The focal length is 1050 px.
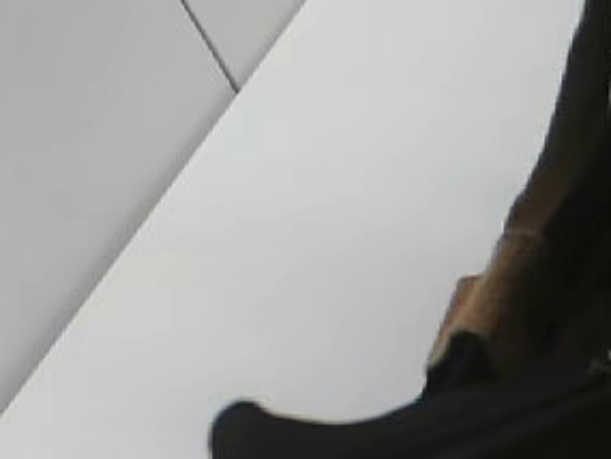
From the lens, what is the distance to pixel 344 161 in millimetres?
536

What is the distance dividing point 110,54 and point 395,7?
162 mm

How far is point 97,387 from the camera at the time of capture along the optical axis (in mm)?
511

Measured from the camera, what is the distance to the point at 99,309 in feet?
1.795

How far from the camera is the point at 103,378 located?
513 millimetres

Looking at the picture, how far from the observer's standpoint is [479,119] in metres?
0.512

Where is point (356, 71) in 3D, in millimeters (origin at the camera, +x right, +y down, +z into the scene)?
(27, -84, 574)

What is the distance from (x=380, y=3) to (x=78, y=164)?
0.194 metres

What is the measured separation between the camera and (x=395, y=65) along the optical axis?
564mm

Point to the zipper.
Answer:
(440, 455)

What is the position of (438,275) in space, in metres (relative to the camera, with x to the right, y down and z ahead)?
(0.058, 0.020, 0.464)

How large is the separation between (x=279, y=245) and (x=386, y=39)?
0.447 feet

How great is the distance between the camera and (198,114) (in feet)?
1.937

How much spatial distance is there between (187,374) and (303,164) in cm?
12.9

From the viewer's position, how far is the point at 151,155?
572 mm
